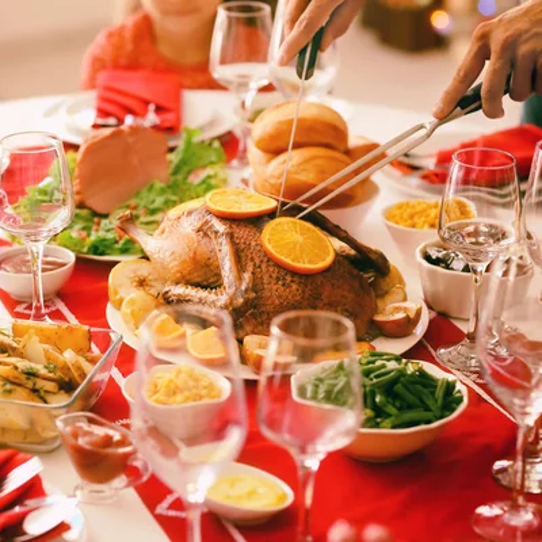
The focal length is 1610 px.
How much larger is the depth of the carving knife at (304,76) than that of the white plate at (248,373)?
Roughly 27 centimetres

How much larger is the depth of the point at (141,277) than that of the point at (180,359)?
Roughly 49 centimetres

How much larger is the depth of the point at (168,160) than that of the point at (49,212)?
Roughly 47 centimetres

Range to the bowl of green beans at (399,405)?
Roughly 142 centimetres

How far apart, point to point, are the bowl of green beans at (399,405) and the carving knife at (304,76)?
Roughly 53 centimetres

How far is the white plate at (248,373) away from the stemmed glass at (476,226)?
Roughly 28 centimetres

Find the distance between the stemmed glass at (476,226) and the camera.
Roughly 160 centimetres

